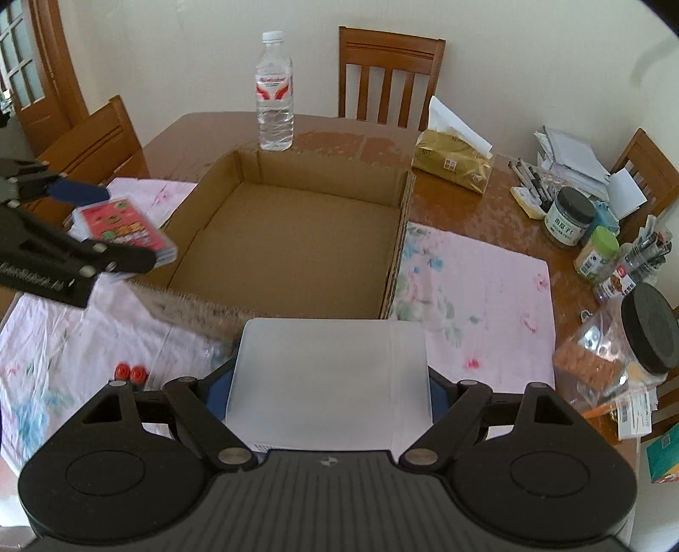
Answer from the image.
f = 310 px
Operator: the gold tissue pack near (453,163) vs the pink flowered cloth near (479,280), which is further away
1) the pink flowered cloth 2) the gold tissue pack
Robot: 2
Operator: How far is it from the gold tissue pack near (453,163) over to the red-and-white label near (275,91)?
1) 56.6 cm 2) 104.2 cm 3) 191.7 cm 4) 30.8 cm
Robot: 4
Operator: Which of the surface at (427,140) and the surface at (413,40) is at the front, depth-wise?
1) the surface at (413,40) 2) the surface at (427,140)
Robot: 2
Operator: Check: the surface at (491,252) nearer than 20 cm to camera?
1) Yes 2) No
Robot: 2
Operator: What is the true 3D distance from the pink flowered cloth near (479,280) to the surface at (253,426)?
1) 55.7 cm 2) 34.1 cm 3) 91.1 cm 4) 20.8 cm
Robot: 2
